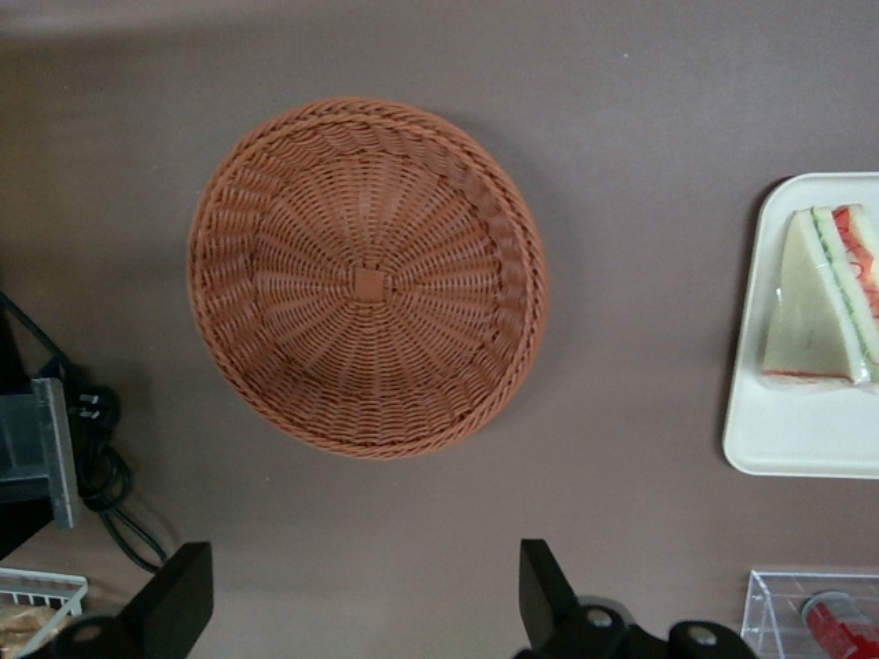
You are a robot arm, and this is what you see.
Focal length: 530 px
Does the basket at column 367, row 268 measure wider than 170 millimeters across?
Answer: Yes
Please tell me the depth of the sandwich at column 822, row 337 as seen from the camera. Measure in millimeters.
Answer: The camera is 393 millimeters from the sandwich at column 822, row 337.
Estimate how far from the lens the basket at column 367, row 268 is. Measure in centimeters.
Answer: It's roughly 45.8 centimeters from the lens.
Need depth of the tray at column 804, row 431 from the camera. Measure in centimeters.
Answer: Approximately 47.9 centimeters.
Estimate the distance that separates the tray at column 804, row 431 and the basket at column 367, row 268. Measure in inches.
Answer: My estimate is 16.5 inches.
